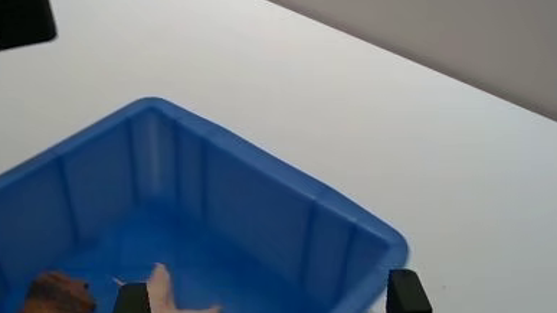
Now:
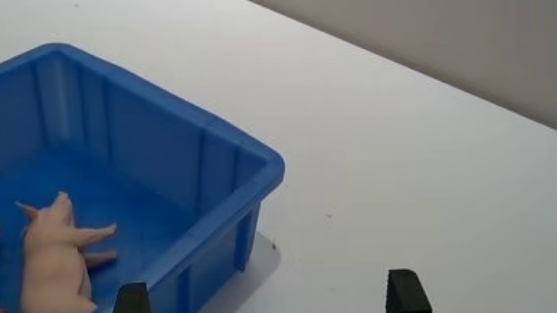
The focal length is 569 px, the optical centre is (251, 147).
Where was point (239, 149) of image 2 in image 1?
[356, 227]
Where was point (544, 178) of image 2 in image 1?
out of view
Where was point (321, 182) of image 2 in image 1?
[433, 245]
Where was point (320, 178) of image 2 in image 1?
[431, 240]
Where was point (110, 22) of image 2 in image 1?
[195, 57]
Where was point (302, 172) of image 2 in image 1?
[412, 232]
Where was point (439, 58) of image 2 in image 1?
[555, 95]
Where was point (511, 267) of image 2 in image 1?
out of view
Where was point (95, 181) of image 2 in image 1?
[190, 243]
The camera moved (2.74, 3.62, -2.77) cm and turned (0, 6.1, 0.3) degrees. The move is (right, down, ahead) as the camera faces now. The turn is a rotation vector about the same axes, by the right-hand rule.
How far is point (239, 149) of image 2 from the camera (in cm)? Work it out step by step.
In image 1: (356, 227)
Lens distortion: small
Corrected for the turn = (356, 227) rotated by (0, -6.1, -0.3) degrees = (295, 226)
Shift in y = 226 − 149 = 77 px
Pixels from centre = 226 − 147 = 79 px
Depth = (focal length × move down − pixels from centre × move ahead) / shift = (569 × 3.62 − 79 × (-2.77)) / 77 = (2059.78 − (-218.83)) / 77 = 2278.61 / 77 = 29.6 cm
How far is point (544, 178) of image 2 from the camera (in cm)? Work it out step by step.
In image 1: out of view, so can't triangulate
Depth by eye ≈ 41.1 cm
